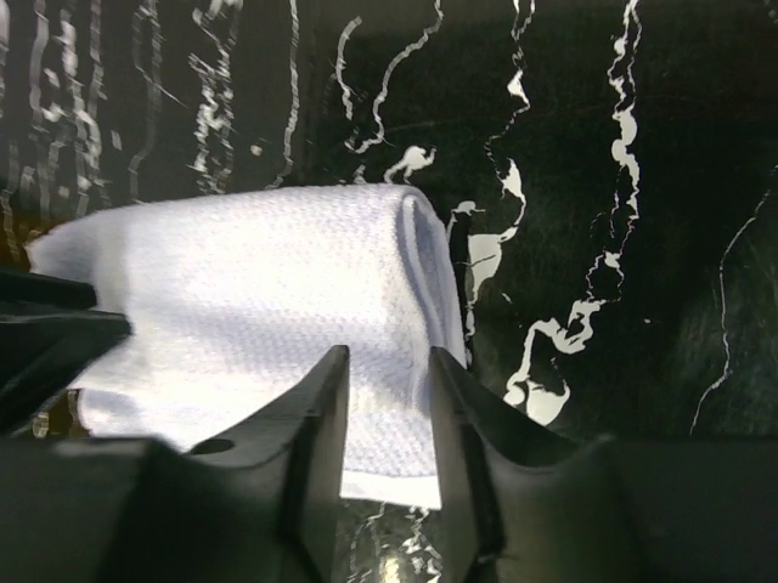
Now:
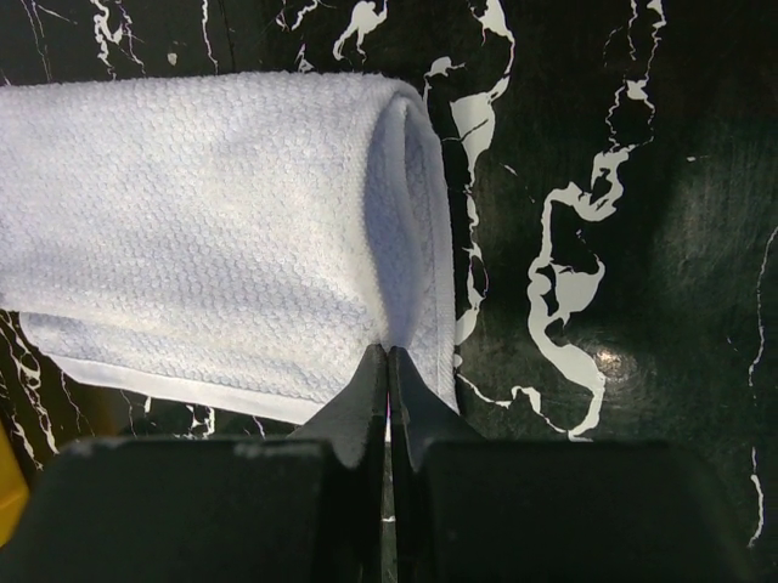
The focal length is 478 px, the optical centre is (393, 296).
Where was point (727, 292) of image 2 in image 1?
[665, 434]
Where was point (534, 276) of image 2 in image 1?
[511, 387]
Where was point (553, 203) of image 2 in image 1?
[536, 331]
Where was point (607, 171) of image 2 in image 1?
[581, 316]
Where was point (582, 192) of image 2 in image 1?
[560, 328]
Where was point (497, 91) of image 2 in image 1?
[506, 236]
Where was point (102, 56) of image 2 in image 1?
[200, 134]
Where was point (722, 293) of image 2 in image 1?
[661, 434]
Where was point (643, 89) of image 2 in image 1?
[617, 260]
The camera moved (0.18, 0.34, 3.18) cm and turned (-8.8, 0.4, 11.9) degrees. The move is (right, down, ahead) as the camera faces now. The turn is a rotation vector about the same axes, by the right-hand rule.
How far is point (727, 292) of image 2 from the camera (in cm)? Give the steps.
Same point in image 1: (665, 434)
Lens distortion: small
Corrected for the turn = (665, 434) rotated by (8.8, -0.4, -11.9) degrees = (669, 301)
Parallax in x = 669 − 727 = -58 px
Pixels from centre = 669 − 393 = 276 px
Depth = (focal length × move right − pixels from centre × move ahead) ÷ parallax = (478 × 0.18 − 276 × 3.18) ÷ (-58) = (86.04 − 877.68) ÷ (-58) = -791.64 ÷ (-58) = 13.6 cm
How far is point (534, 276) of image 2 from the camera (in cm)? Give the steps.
Same point in image 1: (511, 387)
Lens distortion: small
Corrected for the turn = (511, 387) rotated by (8.8, -0.4, -11.9) degrees = (514, 288)
Parallax in x = 514 − 534 = -20 px
Pixels from centre = 514 − 393 = 121 px
Depth = (focal length × move right − pixels from centre × move ahead) ÷ parallax = (478 × 0.18 − 121 × 3.18) ÷ (-20) = (86.04 − 384.78) ÷ (-20) = -298.74 ÷ (-20) = 14.9 cm
